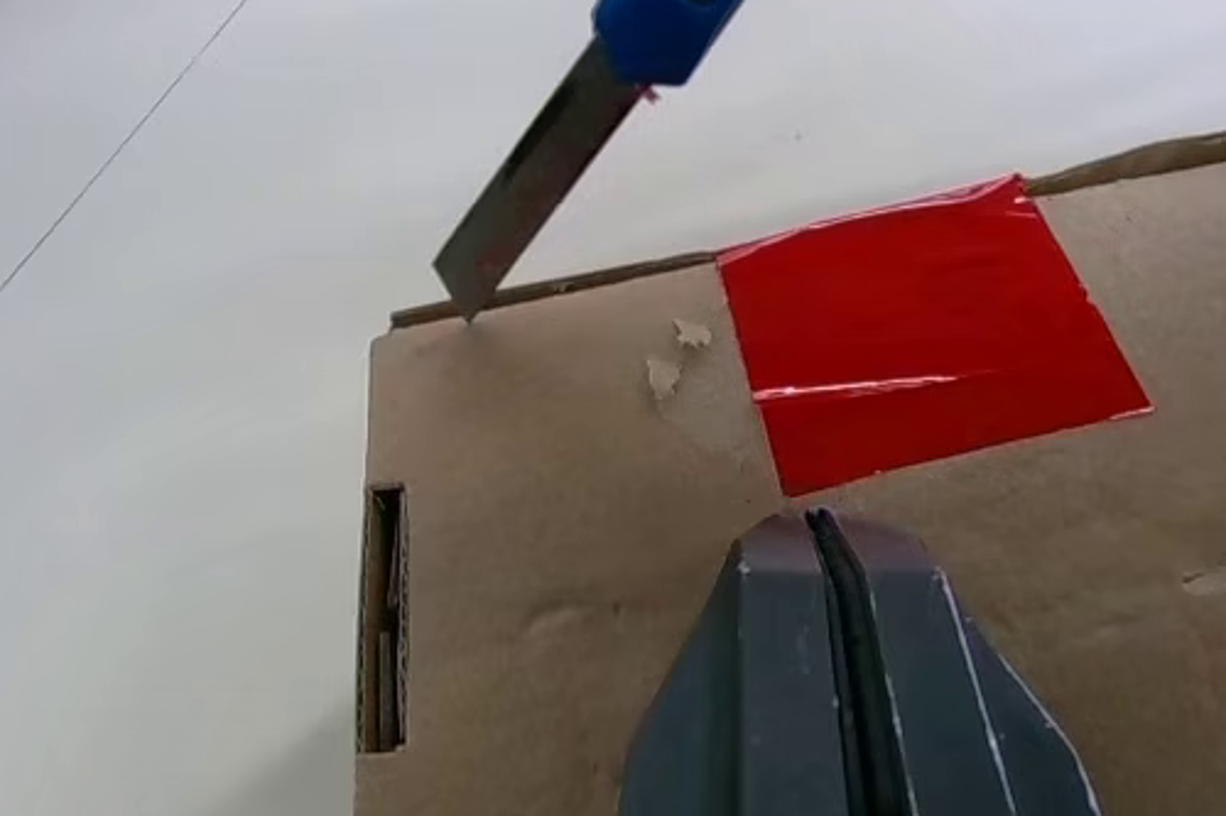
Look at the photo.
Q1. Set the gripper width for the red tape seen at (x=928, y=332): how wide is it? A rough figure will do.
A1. Probably around 45 mm.

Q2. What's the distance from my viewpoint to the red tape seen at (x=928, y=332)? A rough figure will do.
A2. About 125 mm.

